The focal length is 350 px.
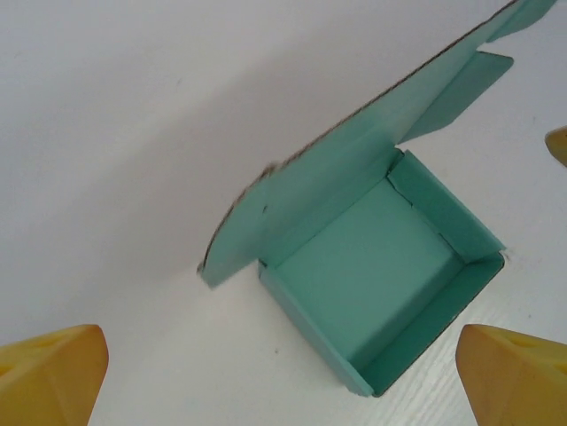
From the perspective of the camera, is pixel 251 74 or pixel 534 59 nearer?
pixel 251 74

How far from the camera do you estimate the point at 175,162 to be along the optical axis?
0.29 m

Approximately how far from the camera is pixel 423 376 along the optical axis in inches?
10.09

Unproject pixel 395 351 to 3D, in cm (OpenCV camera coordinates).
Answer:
(8.1, 9.7, 24.4)

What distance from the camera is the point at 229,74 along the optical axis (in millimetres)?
321

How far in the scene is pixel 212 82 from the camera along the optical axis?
31.7cm

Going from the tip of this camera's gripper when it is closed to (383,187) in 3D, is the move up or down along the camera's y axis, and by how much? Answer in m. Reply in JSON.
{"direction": "up", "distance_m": 0.056}

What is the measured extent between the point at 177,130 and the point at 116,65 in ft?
0.29

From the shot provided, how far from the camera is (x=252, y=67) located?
32.7 cm

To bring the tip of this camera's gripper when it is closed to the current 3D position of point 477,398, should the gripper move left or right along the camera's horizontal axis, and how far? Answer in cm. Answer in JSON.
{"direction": "right", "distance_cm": 4.7}

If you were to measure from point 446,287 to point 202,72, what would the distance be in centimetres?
28.1

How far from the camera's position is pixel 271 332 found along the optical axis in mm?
255

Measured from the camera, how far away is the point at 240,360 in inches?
9.73

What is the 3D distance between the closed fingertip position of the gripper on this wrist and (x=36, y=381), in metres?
0.06

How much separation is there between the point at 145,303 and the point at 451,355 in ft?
0.77

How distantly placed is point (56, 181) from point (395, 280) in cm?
28.1

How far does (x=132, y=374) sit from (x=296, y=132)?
22.8 cm

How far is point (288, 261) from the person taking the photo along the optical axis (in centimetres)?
27.1

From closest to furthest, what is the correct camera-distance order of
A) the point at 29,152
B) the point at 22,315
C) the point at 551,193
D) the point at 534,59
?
1. the point at 22,315
2. the point at 29,152
3. the point at 551,193
4. the point at 534,59

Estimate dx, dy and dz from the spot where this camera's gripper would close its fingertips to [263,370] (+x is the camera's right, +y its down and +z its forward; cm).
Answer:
(-1.4, 7.7, 15.4)

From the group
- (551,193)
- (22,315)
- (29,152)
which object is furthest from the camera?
(551,193)

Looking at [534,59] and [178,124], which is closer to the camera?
[178,124]

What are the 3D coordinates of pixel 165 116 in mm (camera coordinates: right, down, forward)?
(-100, -84, 301)

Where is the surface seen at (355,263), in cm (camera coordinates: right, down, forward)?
(6.0, 4.0, 27.7)

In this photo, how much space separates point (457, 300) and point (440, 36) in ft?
0.91

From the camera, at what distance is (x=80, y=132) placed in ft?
0.95

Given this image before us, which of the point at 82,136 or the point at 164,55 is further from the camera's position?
the point at 164,55
